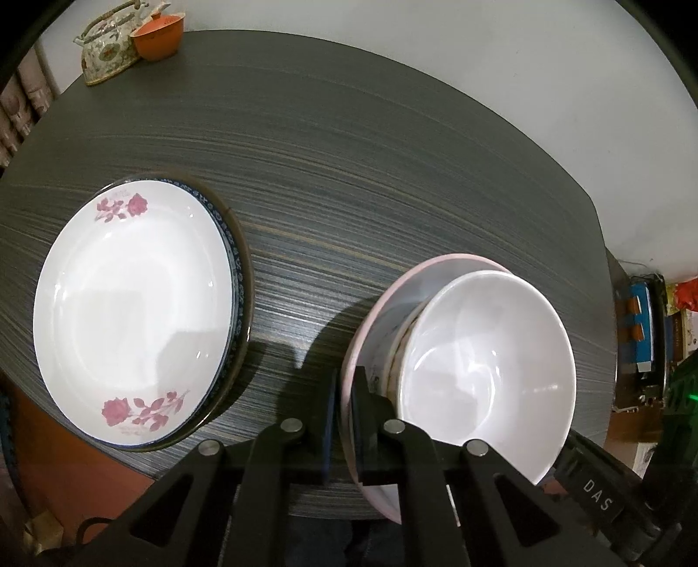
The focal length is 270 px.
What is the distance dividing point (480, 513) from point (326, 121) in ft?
0.870

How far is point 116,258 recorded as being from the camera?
0.119m

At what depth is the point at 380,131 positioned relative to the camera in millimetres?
213

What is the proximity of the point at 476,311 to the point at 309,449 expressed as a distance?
0.114 meters

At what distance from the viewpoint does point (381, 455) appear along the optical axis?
6.9 cm

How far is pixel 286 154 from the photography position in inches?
7.16

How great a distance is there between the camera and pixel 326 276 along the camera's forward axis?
0.543 feet

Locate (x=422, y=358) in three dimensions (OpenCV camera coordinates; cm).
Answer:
(4.4, 3.4, 14.9)

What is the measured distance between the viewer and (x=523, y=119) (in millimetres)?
301

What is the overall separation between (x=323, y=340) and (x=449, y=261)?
8.3cm

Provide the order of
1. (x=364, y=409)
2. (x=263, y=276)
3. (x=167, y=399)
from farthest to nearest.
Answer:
1. (x=263, y=276)
2. (x=167, y=399)
3. (x=364, y=409)

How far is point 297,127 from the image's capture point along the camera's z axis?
0.629 ft

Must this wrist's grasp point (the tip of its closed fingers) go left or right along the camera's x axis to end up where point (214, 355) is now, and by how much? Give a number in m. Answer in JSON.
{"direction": "left", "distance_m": 0.067}

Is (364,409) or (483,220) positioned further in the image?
(483,220)

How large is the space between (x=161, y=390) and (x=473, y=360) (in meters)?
0.183

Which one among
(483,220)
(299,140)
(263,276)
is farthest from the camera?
(483,220)

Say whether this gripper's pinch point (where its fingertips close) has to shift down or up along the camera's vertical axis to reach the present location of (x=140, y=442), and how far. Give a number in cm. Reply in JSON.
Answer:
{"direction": "down", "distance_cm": 4.0}

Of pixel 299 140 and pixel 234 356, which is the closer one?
pixel 234 356

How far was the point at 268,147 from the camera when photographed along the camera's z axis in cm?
18.0

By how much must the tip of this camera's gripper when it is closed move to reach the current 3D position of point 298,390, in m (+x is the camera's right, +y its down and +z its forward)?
(-0.026, 0.017, 0.014)

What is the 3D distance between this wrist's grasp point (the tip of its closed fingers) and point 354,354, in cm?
2.5

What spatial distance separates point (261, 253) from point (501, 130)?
1.215 ft

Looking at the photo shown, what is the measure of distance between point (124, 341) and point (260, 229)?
0.110m

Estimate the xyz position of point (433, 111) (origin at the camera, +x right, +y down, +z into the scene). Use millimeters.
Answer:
(102, -218, 247)

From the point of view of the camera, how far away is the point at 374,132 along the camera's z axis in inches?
8.29

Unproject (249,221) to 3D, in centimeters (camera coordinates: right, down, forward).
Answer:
(-6.2, -5.0, 16.2)

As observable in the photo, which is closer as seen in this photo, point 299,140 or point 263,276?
point 263,276
